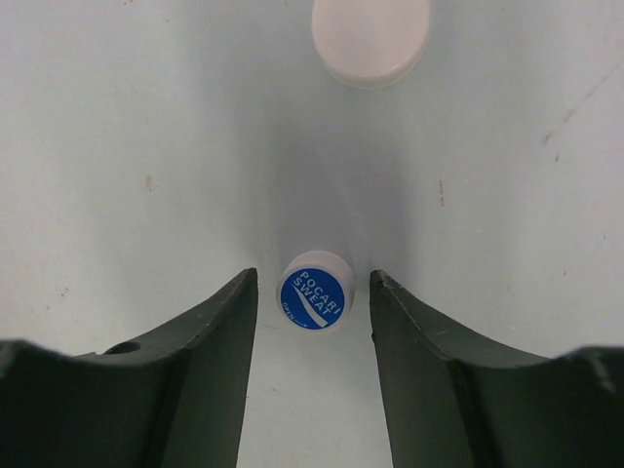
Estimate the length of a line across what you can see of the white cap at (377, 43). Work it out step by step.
True size ≈ 3.8 cm
Edges: (314, 43), (424, 43)
Size in the image = 424 − 314 = 110 px
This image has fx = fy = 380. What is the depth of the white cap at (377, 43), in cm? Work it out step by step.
Depth = focal length × true size ÷ size in the image = 380 × 3.8 ÷ 110 = 13.1 cm
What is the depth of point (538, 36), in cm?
12.7
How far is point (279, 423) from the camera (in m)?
0.176
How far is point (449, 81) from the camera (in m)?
0.135
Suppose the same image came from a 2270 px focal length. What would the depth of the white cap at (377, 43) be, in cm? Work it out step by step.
Depth = focal length × true size ÷ size in the image = 2270 × 3.8 ÷ 110 = 78.4 cm
